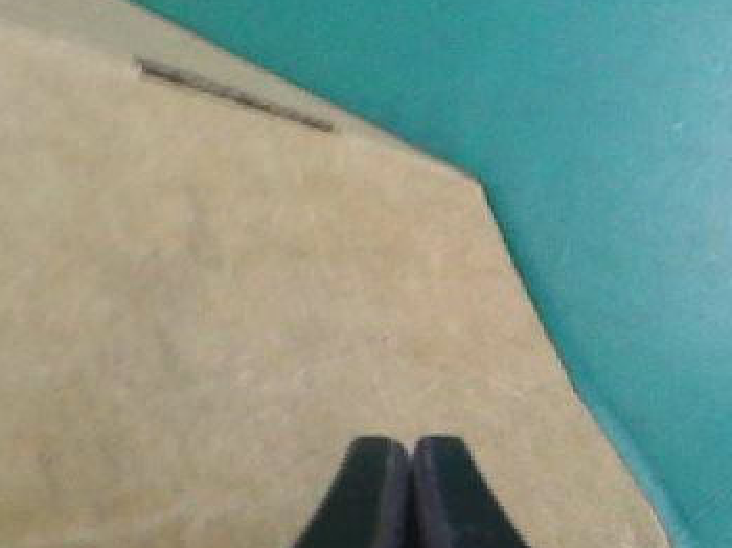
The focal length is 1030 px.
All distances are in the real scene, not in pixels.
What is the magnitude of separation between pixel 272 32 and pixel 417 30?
4.7 cm

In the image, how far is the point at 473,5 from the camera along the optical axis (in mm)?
270

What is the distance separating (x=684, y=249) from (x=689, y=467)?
0.166 feet

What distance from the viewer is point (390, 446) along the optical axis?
0.377 ft

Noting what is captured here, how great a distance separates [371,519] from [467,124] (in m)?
0.186

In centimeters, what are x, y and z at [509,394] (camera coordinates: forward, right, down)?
(23.1, 3.2, 2.7)

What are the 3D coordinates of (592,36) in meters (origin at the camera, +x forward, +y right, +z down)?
(0.254, 0.056, -0.059)

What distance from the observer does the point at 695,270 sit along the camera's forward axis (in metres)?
0.241

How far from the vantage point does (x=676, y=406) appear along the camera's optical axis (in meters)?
0.242

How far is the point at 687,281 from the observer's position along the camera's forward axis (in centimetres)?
24.2

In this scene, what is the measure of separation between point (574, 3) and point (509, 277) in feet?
0.232

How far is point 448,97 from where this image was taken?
0.273m

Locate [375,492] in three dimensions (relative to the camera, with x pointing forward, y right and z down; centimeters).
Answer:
(10.2, 0.1, 2.1)

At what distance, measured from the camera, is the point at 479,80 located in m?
0.269

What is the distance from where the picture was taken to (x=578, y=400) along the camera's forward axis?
0.814ft

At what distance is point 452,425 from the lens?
0.212 m
